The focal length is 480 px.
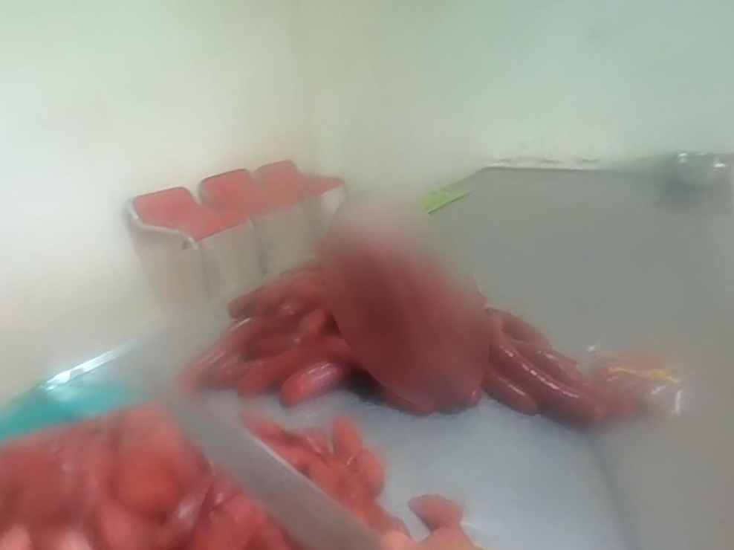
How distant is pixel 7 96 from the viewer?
207.7cm

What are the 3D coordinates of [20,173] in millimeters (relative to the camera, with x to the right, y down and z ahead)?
(-1572, -460, 2188)

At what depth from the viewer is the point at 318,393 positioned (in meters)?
0.824

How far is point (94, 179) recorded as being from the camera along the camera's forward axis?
239.5 cm

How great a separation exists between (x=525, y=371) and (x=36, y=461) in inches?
25.93

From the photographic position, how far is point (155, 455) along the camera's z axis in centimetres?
47.7

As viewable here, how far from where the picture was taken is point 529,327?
91.7 cm

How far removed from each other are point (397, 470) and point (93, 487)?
471 mm

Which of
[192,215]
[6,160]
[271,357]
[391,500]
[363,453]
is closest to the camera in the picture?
[363,453]

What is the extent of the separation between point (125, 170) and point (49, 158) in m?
0.324

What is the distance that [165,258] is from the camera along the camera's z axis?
215.7 centimetres

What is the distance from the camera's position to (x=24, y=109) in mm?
2146

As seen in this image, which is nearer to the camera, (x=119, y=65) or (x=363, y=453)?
(x=363, y=453)

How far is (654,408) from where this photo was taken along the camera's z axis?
75.9cm

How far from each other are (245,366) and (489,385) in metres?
0.434

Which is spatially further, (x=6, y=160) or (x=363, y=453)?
(x=6, y=160)

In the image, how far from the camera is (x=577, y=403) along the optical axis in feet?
2.407

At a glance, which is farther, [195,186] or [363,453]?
[195,186]

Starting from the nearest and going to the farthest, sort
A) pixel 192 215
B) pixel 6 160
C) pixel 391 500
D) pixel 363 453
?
1. pixel 363 453
2. pixel 391 500
3. pixel 6 160
4. pixel 192 215

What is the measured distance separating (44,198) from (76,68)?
2.020 ft

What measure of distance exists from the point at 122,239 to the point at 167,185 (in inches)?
15.30

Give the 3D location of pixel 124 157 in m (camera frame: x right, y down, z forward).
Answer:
(-1.217, -0.591, 2.420)

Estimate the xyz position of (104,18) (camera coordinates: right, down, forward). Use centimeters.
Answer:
(-119.4, -116.7, 219.4)
